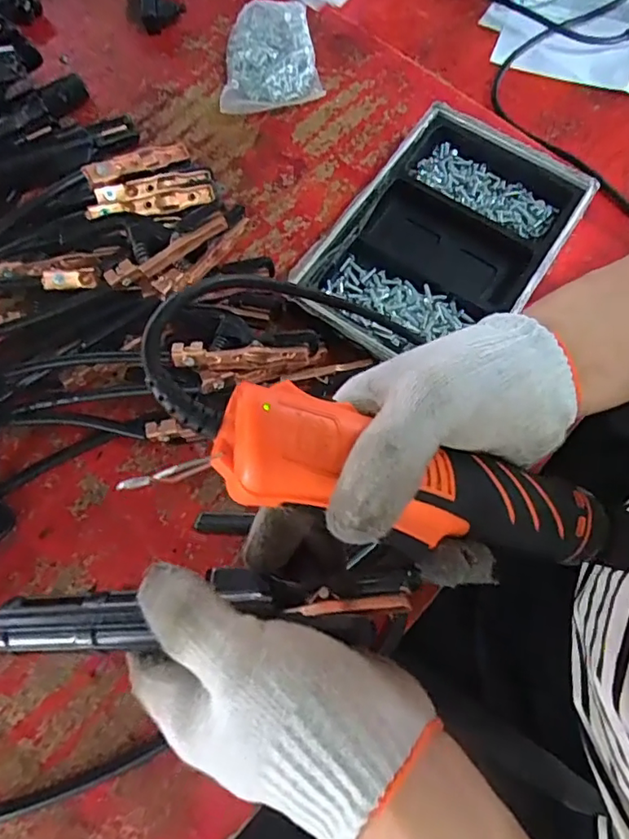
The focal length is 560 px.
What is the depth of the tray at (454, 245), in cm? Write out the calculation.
Opposite edges: (529, 144), (359, 346)
Actual span ~ 21.3 cm
Span in pixels = sqrt((529 - 359)**2 + (346 - 144)**2) = 264 px
Distance from the camera = focal length * actual span / span in pixels = 560 * 21.3 / 264 = 45.2 cm
